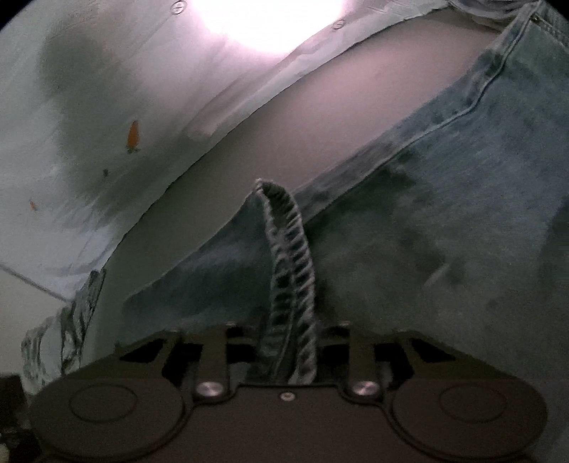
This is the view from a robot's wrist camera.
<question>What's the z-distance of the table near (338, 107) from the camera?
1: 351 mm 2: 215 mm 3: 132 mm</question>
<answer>1</answer>
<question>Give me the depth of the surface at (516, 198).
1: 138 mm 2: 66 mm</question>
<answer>1</answer>
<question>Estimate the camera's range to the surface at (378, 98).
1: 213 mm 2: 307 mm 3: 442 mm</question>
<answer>2</answer>
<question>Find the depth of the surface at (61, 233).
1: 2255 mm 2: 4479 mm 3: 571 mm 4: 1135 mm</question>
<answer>3</answer>
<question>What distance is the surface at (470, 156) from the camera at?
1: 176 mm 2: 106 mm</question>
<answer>1</answer>
